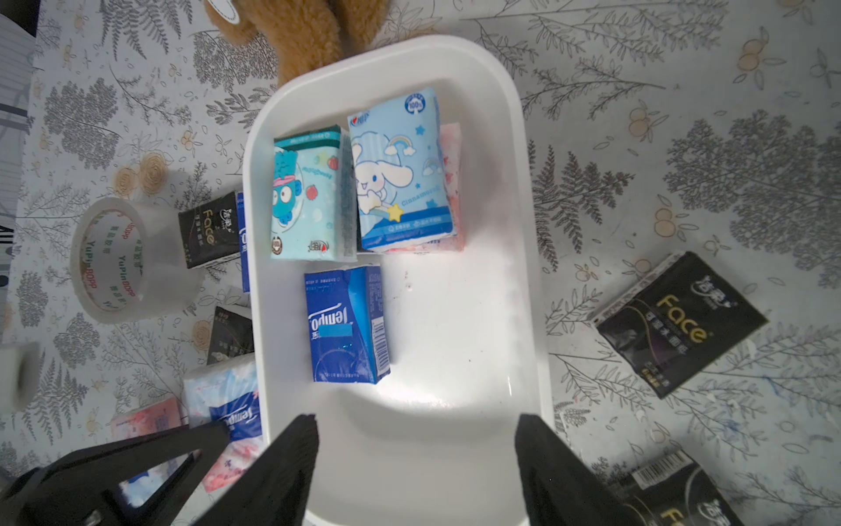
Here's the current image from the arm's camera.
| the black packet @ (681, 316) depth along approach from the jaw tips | 0.067 m |
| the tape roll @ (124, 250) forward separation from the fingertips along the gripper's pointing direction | 0.194 m |
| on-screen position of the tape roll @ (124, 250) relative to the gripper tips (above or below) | above |
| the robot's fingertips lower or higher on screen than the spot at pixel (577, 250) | lower |
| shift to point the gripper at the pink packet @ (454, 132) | 0.021 m right, 0.074 m up |
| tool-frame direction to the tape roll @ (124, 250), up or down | down |
